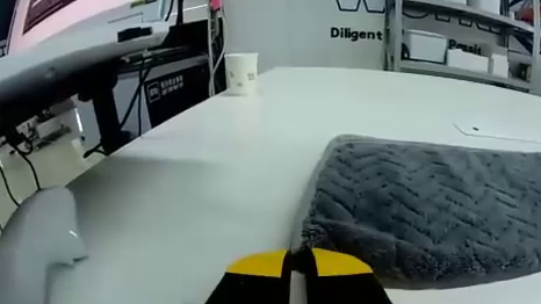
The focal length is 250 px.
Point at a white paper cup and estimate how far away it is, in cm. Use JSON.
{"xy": [240, 65], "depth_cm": 46.7}
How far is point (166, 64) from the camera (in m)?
1.897
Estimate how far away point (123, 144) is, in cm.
29.5
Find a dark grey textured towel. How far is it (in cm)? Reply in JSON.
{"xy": [437, 216], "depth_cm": 13.0}
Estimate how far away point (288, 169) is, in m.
0.221
